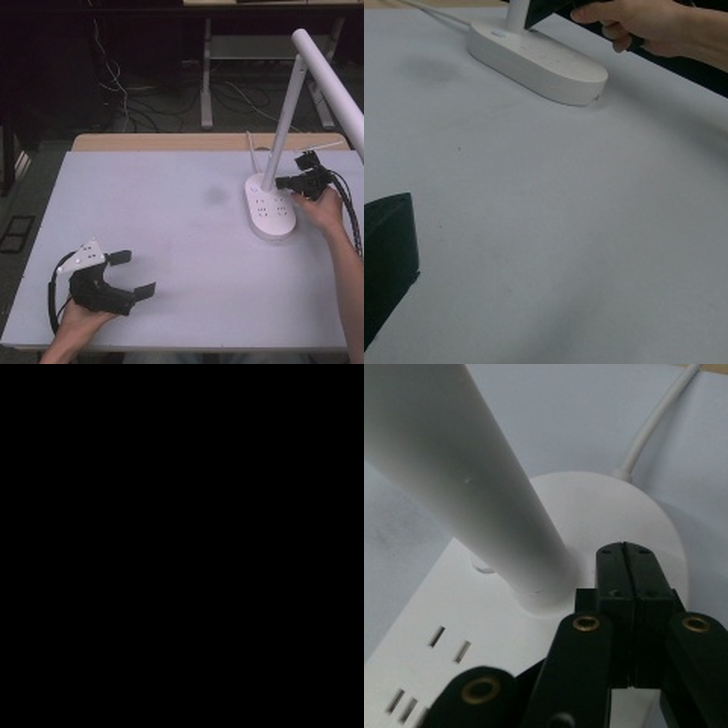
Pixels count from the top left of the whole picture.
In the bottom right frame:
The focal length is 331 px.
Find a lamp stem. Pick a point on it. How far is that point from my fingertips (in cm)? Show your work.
Where the fingertips would meet: at (614, 565), depth ≈ 11.2 cm
Lamp stem: at (440, 463), depth ≈ 5.2 cm
Forward = object depth − fingertip depth = 5.2 − 11.2 = -6.0 cm
Right of the fingertips ≈ -3.2 cm
Down from the fingertips ≈ -2.0 cm
Straight-line distance = √(forward² + right² + down²) = √((-6.0)² + (-3.2)² + (-2.0)²) = 7.1 cm
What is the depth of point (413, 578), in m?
0.169
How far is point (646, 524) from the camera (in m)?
0.125
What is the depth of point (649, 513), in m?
0.127
